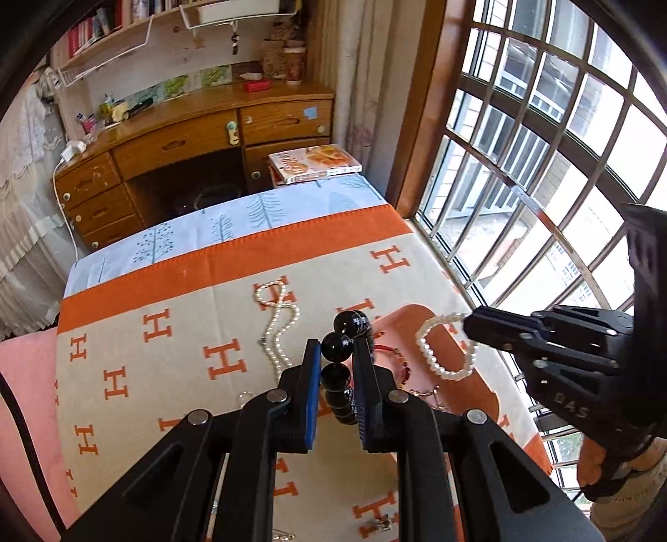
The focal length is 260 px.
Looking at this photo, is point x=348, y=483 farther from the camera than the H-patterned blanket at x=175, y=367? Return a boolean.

False

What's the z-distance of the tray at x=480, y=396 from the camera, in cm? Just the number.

23.5

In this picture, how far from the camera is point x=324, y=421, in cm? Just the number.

24.2

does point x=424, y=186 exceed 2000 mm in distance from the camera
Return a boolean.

False

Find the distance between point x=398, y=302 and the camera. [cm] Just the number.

33.1

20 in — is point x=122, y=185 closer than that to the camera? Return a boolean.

False

